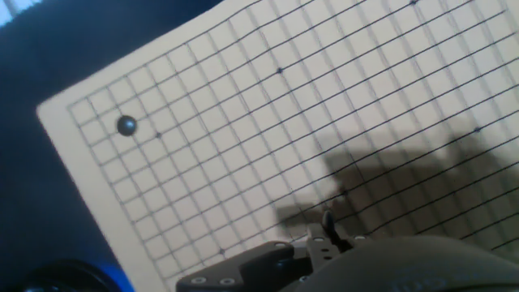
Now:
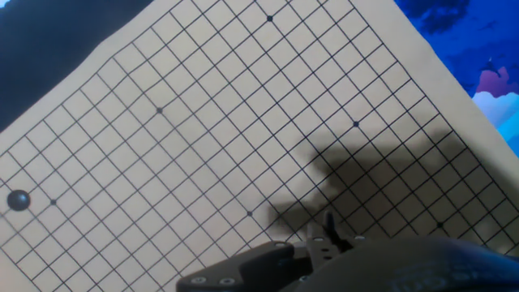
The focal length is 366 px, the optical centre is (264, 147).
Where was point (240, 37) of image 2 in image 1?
[377, 14]
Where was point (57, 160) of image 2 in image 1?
[171, 96]
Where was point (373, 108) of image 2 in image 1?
[496, 116]
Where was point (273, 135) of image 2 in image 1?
[385, 121]
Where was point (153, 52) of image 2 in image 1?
[287, 11]
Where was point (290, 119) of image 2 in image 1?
[407, 108]
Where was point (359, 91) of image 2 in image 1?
[487, 96]
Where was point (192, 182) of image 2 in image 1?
[293, 147]
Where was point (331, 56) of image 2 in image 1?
[467, 53]
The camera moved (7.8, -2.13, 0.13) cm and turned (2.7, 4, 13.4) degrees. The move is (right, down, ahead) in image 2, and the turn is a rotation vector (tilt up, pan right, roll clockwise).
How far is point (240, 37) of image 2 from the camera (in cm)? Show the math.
Match in image 1: (377, 14)
Lens distortion: small
Without the rotation = (377, 14) rotated by (-2.7, -4, -13.4) degrees = (318, 16)
Parallax in x = 318 − 240 = 78 px
Pixels from centre = 318 − 264 = 54 px
Depth = (focal length × move right − pixels from centre × move ahead) ÷ parallax = (366 × 7.8 − 54 × 0.13) ÷ 78 = (2854.8 − 7.02) ÷ 78 = 2847.78 ÷ 78 = 36.5 cm
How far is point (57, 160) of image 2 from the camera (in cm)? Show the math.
Match in image 1: (171, 96)
Lens distortion: small
Without the rotation = (171, 96) rotated by (-2.7, -4, -13.4) degrees = (136, 139)
Parallax in x = 136 − 57 = 79 px
Pixels from centre = 136 − 264 = -128 px
Depth = (focal length × move right − pixels from centre × move ahead) ÷ parallax = (366 × 7.8 − (-128) × 0.13) ÷ 79 = (2854.8 − (-16.64)) ÷ 79 = 2871.44 ÷ 79 = 36.3 cm
